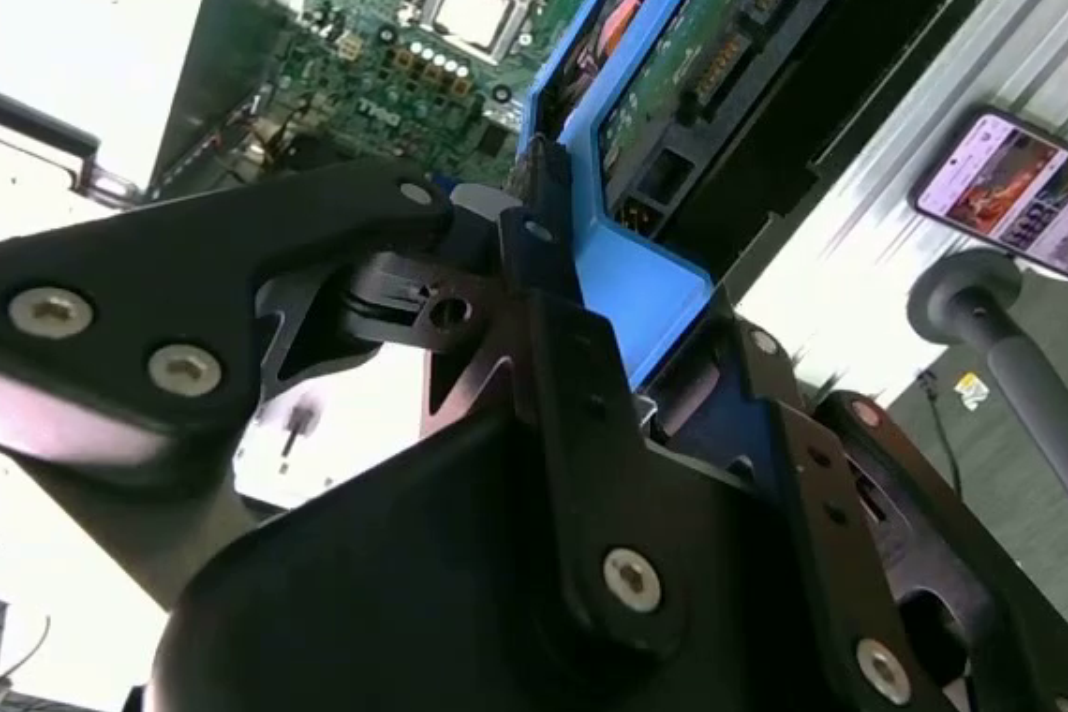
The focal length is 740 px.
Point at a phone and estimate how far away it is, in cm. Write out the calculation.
Location: (1012, 188)
Endpoints: (1010, 251), (1063, 145)
Apparent size = sqrt((1063 - 1010)^2 + (251 - 145)^2) = 119 px
Actual size ≈ 7.8 cm
Distance from the camera = focal length * actual size / apparent size = 740 * 7.8 / 119 = 48.5 cm
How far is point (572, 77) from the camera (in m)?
0.210
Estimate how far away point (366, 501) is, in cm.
6.7
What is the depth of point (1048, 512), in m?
1.921
